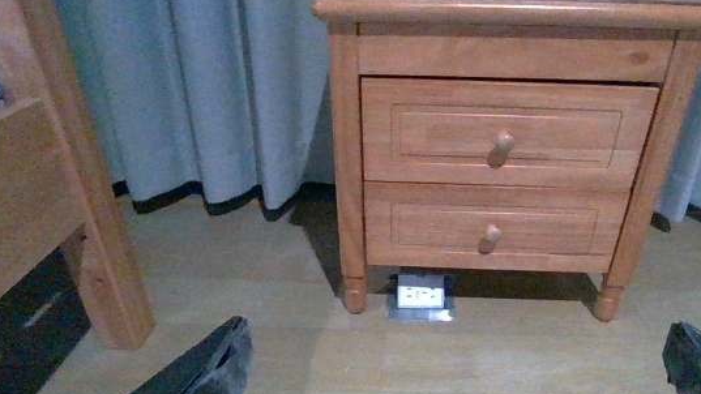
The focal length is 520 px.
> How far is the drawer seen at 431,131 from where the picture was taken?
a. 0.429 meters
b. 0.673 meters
b. 0.673 meters
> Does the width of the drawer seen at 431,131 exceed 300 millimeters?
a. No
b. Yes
a. No
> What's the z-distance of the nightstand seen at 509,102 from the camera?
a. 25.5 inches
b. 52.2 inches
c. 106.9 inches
a. 25.5 inches
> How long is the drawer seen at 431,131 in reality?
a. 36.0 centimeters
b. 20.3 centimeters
a. 36.0 centimeters
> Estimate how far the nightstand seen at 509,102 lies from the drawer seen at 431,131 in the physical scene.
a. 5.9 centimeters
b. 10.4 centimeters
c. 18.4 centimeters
b. 10.4 centimeters
